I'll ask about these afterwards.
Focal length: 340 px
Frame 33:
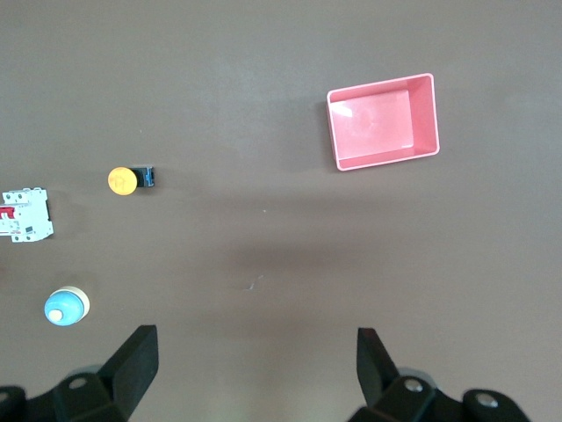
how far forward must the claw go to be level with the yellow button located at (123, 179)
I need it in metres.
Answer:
About 0.315 meters
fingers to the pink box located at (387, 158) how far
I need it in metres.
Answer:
About 0.399 meters
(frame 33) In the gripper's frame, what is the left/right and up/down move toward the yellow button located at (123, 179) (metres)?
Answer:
0.207 meters left / 0.069 meters up
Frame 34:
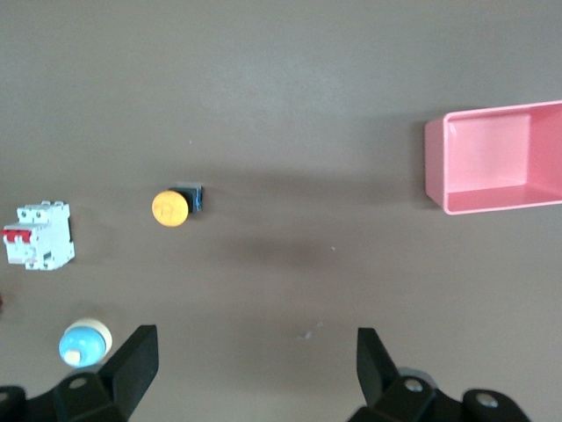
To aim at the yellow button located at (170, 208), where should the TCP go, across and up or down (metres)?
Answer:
0.108 meters left / 0.040 meters up
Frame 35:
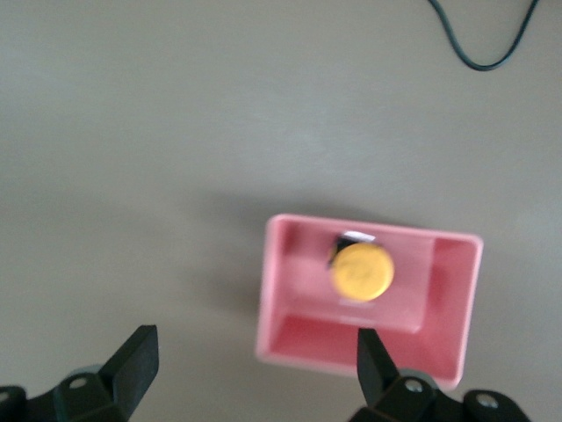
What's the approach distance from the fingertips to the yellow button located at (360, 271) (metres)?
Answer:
About 0.065 meters
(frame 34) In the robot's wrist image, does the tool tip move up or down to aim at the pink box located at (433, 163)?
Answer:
Up
